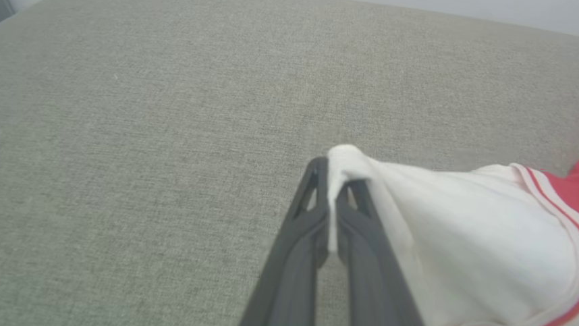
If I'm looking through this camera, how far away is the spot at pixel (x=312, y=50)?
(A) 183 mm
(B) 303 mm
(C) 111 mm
(B)
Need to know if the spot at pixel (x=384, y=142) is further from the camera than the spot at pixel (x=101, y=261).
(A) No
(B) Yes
(B)
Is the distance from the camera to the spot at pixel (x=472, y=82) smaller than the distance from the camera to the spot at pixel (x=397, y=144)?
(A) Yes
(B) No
(B)
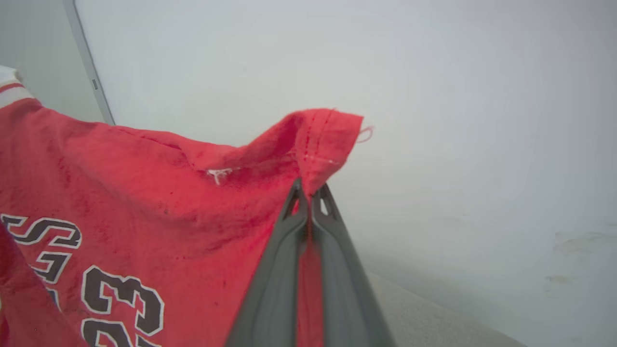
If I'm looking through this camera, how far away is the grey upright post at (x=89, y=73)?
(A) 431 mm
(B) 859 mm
(B)
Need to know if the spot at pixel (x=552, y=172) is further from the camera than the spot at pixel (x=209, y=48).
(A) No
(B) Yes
(A)
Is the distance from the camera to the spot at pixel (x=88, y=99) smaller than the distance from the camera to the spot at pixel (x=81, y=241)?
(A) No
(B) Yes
(A)
